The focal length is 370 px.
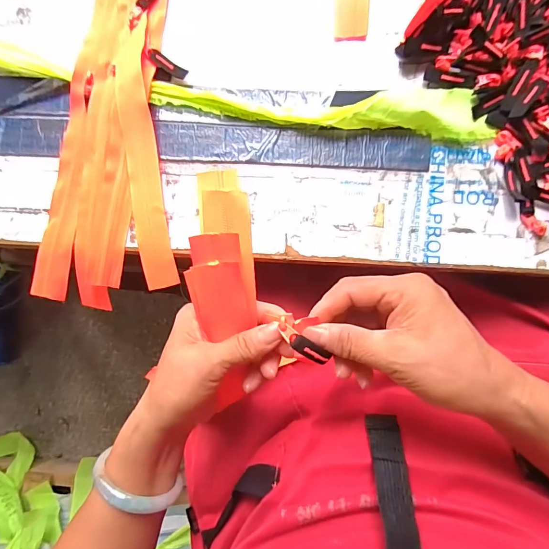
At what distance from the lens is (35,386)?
42.60 inches

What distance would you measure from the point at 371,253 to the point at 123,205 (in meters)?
0.246

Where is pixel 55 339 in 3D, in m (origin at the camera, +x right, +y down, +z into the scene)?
(-0.675, 0.203, 1.096)

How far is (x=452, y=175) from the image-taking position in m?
0.360

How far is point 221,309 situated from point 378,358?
0.353ft

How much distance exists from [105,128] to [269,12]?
20.2 centimetres

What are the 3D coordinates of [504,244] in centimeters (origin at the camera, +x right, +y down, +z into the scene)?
(20.9, -2.6, 35.0)

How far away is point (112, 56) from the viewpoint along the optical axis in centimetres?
36.6

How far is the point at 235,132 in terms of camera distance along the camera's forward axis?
0.368 m

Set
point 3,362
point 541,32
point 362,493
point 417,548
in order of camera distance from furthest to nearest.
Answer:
point 3,362, point 541,32, point 362,493, point 417,548

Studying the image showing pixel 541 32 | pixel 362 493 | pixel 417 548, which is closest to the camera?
pixel 417 548

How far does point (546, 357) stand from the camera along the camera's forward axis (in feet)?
1.190

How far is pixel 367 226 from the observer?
358mm

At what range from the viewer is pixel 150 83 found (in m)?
0.364

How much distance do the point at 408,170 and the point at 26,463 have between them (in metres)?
1.244

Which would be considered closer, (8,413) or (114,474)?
(114,474)

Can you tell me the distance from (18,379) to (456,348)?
1.282 meters

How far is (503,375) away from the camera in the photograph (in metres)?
0.216

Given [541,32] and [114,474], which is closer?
[114,474]

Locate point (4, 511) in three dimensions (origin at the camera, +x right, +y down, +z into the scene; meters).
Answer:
(-0.685, 0.602, 0.877)

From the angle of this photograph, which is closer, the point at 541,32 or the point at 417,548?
the point at 417,548

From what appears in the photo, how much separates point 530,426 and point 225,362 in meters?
0.185

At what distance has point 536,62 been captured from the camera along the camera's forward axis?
0.347 meters
